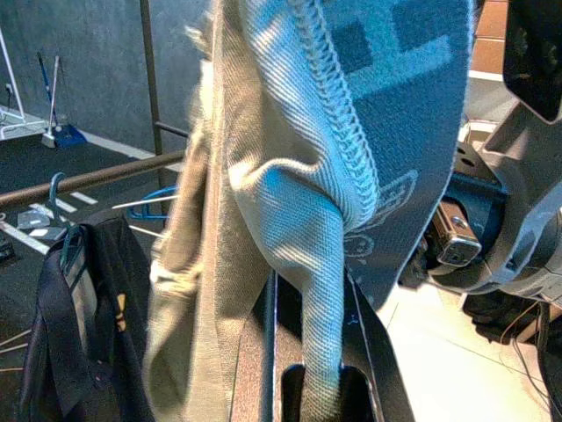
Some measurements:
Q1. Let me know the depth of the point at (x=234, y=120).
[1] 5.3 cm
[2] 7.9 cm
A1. 2

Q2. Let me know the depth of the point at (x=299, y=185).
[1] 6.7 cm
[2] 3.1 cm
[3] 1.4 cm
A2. 1

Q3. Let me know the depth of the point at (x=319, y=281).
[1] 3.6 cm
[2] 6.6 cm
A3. 2

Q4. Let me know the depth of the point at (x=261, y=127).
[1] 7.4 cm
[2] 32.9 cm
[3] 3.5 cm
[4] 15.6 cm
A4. 1

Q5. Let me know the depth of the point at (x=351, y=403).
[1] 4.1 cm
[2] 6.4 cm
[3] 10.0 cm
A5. 2

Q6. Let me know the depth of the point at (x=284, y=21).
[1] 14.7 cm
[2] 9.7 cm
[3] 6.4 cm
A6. 3

